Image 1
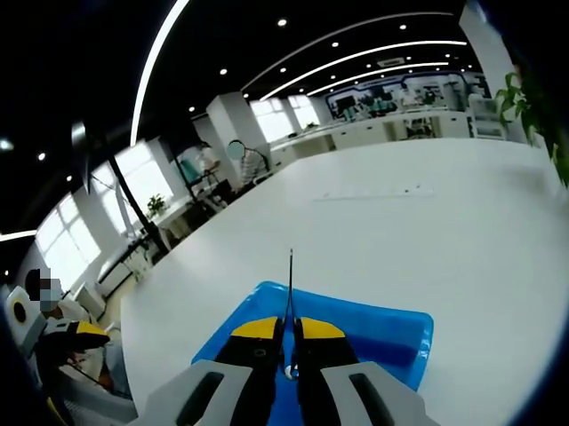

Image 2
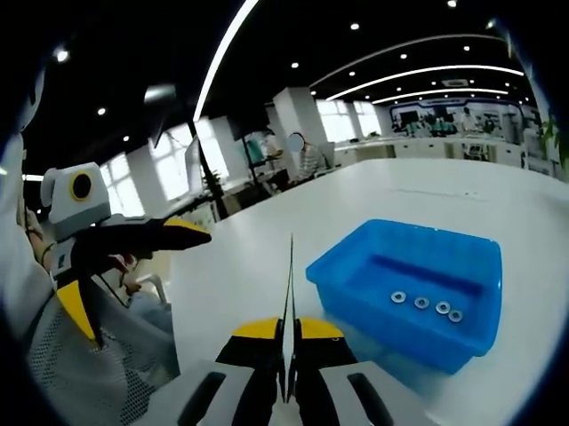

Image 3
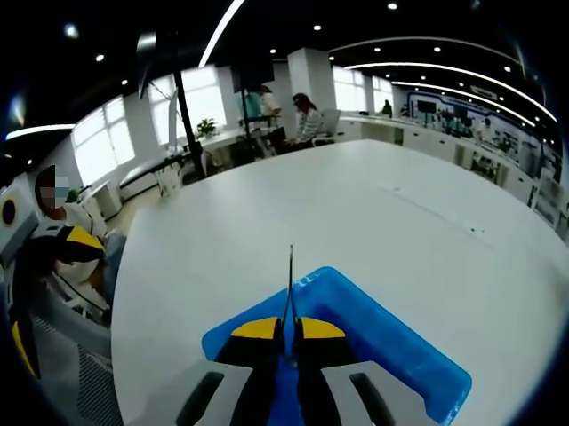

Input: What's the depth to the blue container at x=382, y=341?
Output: It's 113 millimeters away.
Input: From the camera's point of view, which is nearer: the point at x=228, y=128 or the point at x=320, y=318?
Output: The point at x=320, y=318 is nearer the lens.
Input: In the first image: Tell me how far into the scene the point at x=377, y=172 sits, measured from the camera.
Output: Approximately 477 millimeters.
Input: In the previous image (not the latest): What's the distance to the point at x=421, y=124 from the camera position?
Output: It's roughly 3621 millimeters from the lens.
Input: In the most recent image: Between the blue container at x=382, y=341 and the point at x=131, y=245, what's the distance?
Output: I'd say 464 millimeters.
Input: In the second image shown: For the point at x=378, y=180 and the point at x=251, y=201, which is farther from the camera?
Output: It's the point at x=251, y=201.
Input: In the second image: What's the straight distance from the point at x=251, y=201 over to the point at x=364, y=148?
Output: Straight line: 2136 millimeters.
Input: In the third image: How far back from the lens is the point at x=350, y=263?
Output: Depth: 221 millimeters.
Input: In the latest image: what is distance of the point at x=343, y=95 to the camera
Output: That's 3951 millimeters.
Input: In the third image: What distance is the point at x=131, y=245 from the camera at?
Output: Approximately 308 millimeters.
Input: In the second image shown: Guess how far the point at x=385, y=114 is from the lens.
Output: Roughly 4866 millimeters from the viewpoint.
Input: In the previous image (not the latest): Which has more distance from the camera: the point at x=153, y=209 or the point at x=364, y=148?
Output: I'd go with the point at x=153, y=209.
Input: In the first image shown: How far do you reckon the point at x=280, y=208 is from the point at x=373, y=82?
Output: Around 5580 millimeters, point to point.
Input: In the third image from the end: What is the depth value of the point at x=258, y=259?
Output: Around 334 millimeters.
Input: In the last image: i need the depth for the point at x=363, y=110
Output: I'd estimate 4410 millimeters.
